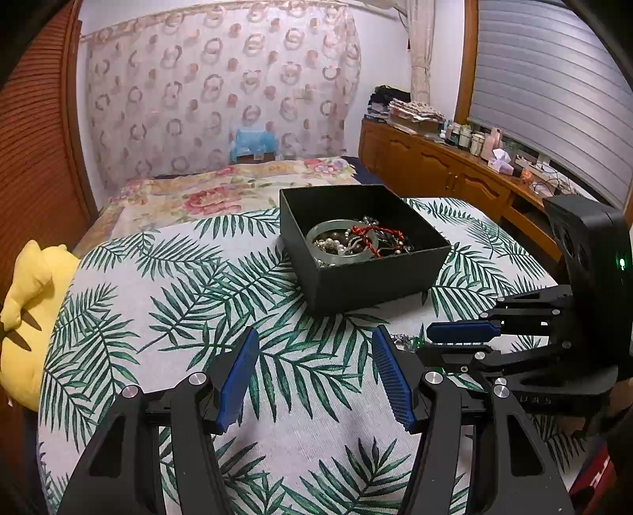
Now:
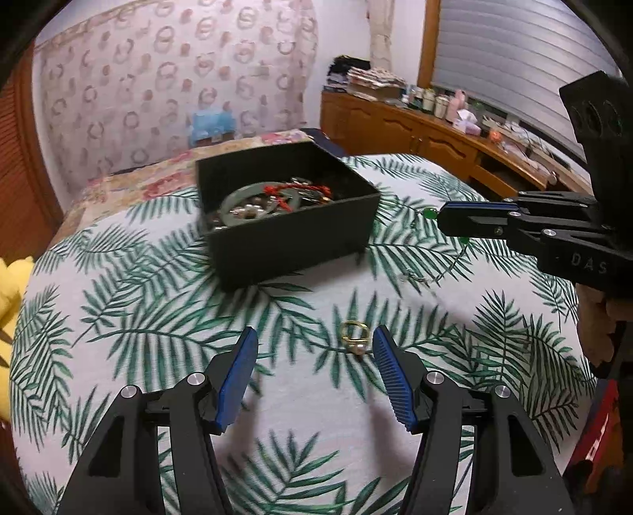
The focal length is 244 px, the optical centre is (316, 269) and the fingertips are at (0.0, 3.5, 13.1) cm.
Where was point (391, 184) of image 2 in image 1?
[443, 229]
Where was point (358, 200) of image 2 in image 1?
[434, 250]
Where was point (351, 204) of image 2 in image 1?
[429, 254]
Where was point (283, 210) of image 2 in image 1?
[370, 251]
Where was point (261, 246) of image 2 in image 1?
[358, 283]
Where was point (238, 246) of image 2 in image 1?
[337, 282]
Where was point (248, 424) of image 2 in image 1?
[338, 433]
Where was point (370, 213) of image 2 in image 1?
[440, 262]
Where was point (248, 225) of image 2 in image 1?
[349, 266]
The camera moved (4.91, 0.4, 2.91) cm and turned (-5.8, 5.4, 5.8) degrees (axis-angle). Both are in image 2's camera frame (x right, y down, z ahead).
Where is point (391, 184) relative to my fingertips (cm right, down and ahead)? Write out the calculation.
Match in image 1: (443, 229)
Lens distortion: too large to triangulate
Depth ~ 30.4 cm
Right of the camera ~ 10.2 cm
Down from the camera ~ -11.5 cm
From the fingertips = (right, down, depth) - fingertips = (10.2, -11.5, 30.4) - (0.0, 3.5, 13.1) = (10.2, -15.0, 17.3) cm
Would the fingertips close on that exact spot? no
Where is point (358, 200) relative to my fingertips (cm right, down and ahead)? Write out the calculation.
Match in image 1: (434, 250)
Lens distortion: too large to triangulate
Depth ~ 16.2 cm
Right of the camera ~ 2.9 cm
Down from the camera ~ -4.8 cm
From the fingertips = (right, down, depth) - fingertips = (2.9, -4.8, 16.2) - (0.0, 3.5, 13.1) = (2.9, -8.3, 3.1) cm
Would the fingertips close on that exact spot? no
